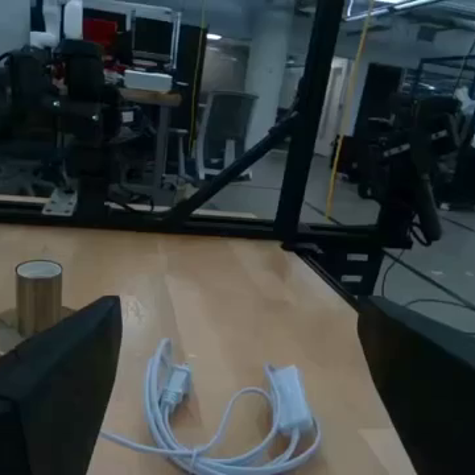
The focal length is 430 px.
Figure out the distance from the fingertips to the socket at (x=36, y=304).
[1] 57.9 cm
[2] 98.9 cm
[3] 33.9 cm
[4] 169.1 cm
3
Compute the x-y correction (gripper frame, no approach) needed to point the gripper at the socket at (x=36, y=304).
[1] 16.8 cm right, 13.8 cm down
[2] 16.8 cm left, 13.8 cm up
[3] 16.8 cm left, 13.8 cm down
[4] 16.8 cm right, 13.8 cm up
3
